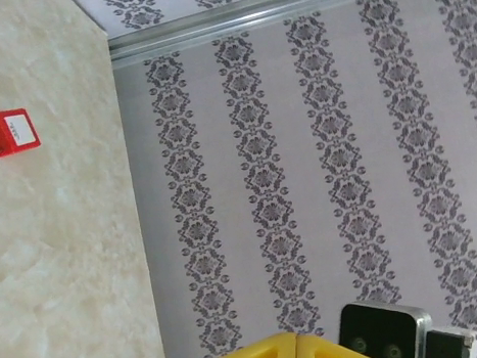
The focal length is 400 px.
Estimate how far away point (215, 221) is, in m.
0.688
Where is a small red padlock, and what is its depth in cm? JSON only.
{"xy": [8, 130], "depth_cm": 36.4}
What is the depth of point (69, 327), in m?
0.408
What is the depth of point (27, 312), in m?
0.358
